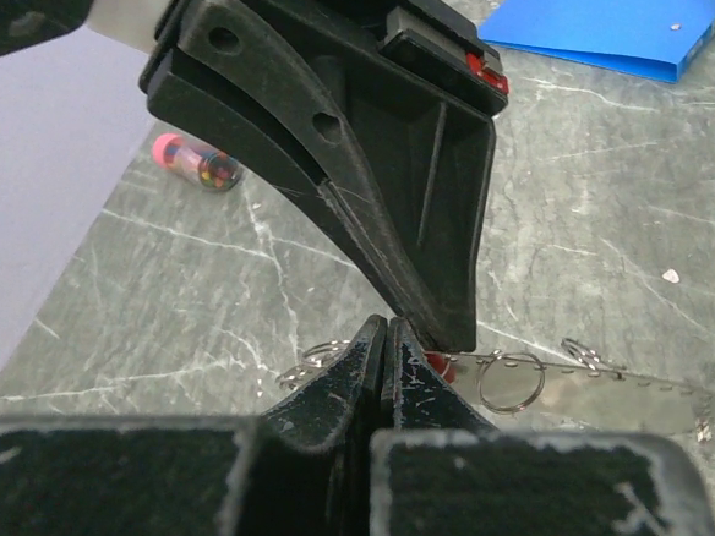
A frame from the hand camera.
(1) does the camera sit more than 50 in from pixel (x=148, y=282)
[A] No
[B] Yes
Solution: A
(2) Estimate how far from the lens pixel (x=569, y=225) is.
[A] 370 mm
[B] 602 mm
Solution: A
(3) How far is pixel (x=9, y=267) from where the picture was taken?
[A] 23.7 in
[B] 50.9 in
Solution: A
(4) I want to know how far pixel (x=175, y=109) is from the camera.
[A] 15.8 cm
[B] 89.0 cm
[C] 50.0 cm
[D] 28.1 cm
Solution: A
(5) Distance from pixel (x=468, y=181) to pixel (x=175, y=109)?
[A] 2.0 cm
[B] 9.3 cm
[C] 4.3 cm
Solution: B
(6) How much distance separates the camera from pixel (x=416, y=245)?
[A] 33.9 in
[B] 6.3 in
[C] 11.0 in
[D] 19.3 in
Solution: B
